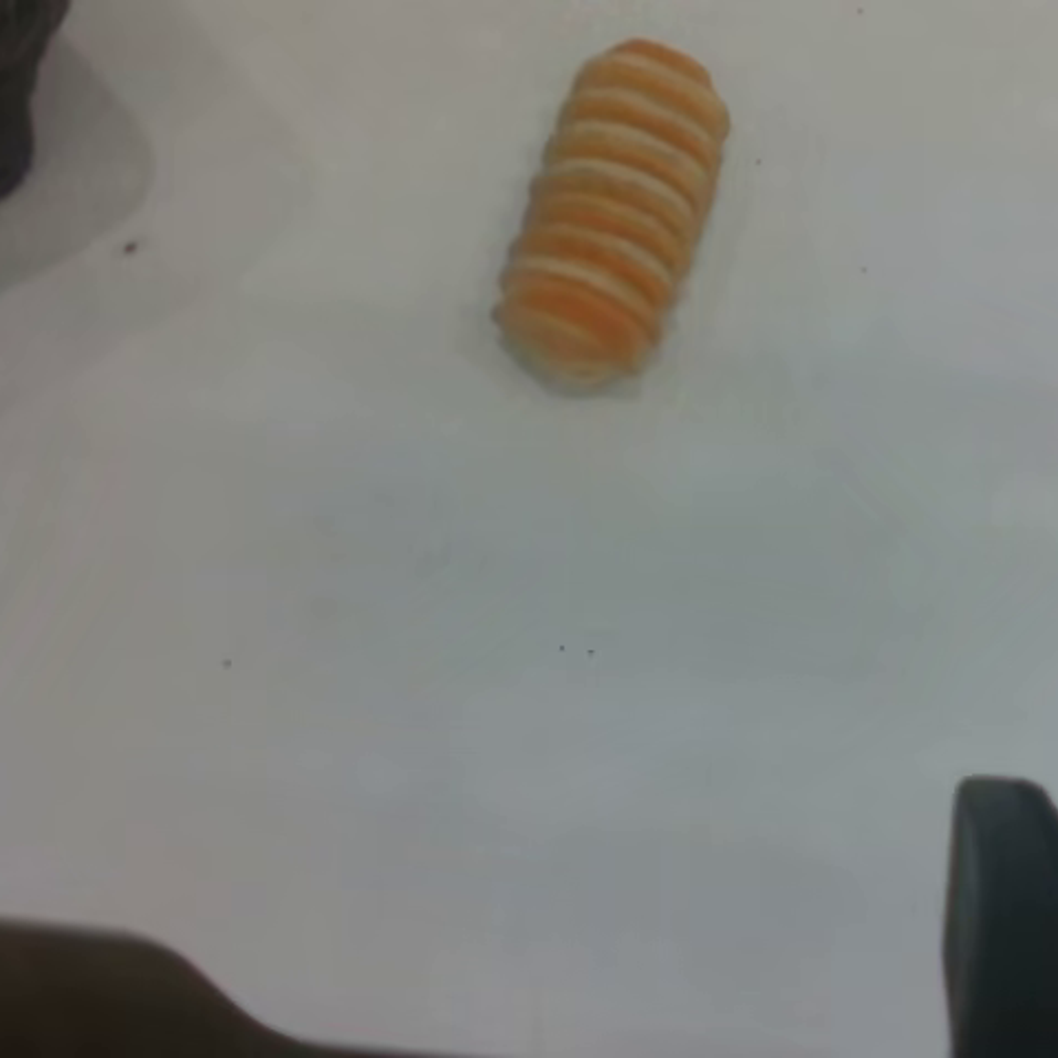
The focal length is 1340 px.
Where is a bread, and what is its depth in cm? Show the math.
Pixel: (624, 188)
Edge pixels: (535, 185), (697, 243)
Size in pixels = √((697 − 535)² + (243 − 185)²) = 172 px
Actual size ≈ 6.1 cm
Distance = focal length × actual size ÷ size in pixels = 1340 × 6.1 ÷ 172 = 47.5 cm
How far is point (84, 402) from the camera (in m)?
0.466
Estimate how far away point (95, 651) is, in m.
0.427
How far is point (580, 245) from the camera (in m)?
0.456
